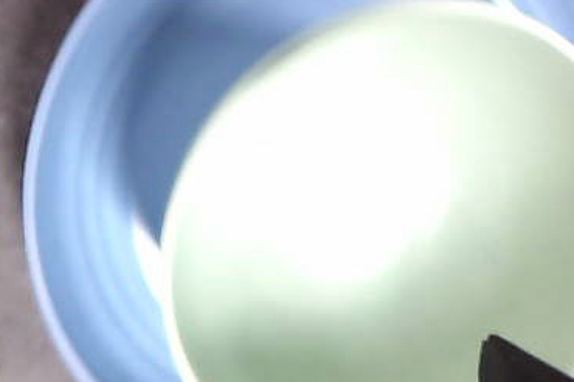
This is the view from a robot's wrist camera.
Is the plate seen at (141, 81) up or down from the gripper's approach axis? The gripper should go up.
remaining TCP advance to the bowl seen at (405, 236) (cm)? 11.0 centimeters more.
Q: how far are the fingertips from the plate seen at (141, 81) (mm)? Around 106 millimeters, I'd say.
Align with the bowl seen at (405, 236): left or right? Hmm, right.
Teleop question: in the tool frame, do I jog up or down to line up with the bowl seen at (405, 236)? It's down in the gripper's frame.
